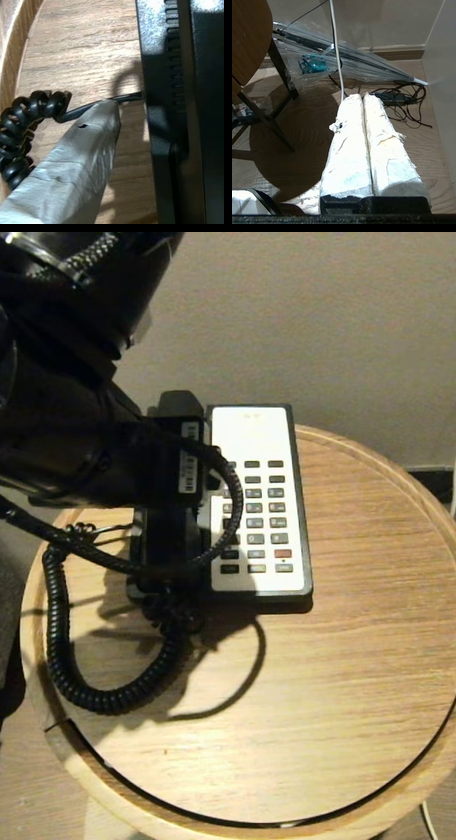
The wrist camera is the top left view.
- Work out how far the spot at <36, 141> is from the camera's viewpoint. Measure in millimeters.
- 212 millimeters
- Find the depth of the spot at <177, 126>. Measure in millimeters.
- 159 millimeters
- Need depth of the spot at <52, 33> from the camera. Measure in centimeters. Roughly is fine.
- 21 centimeters
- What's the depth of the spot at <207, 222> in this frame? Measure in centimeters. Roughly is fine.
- 13 centimeters
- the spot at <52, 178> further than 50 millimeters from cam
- Yes
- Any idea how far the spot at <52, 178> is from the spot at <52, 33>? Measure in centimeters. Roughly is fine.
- 12 centimeters
